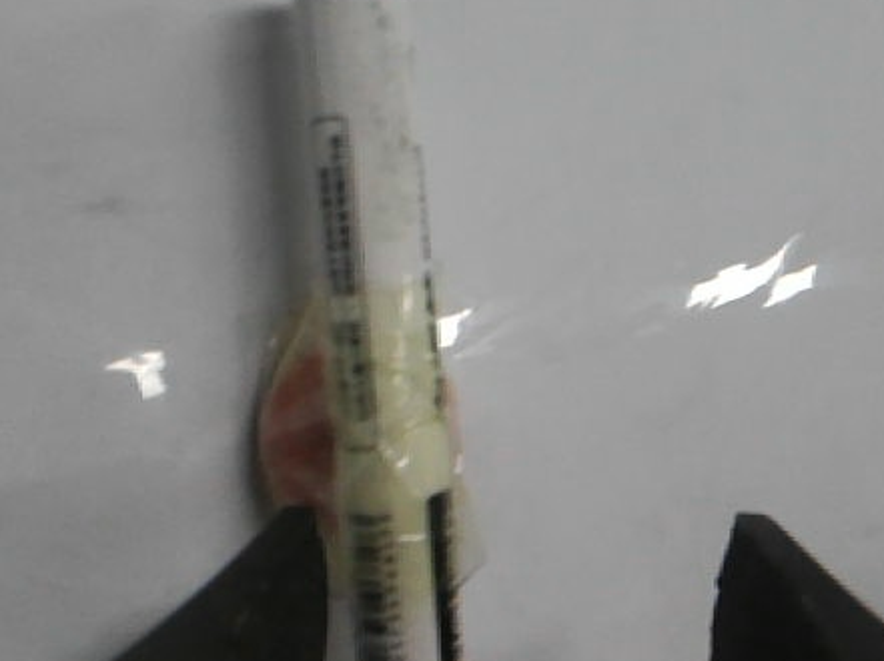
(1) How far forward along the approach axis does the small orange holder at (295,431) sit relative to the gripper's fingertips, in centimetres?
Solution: 1.8 centimetres ahead.
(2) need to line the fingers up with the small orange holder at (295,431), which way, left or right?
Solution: Left!
